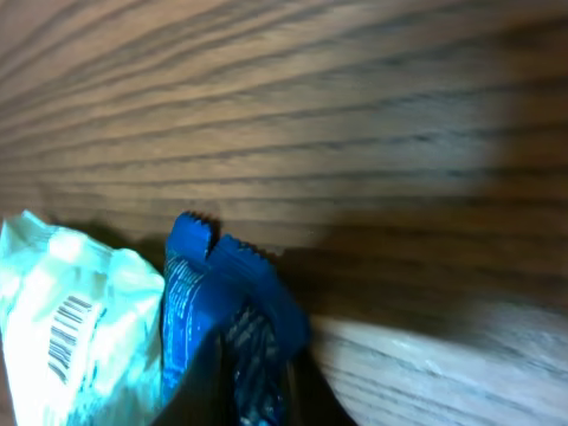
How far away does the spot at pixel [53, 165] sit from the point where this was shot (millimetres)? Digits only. 144
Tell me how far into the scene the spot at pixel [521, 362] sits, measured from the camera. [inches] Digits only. 3.5
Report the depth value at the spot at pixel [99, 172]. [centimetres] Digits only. 13.2
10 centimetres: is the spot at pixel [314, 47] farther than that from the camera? no
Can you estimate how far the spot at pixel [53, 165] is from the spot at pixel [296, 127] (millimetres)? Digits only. 106
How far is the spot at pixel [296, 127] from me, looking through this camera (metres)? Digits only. 0.094
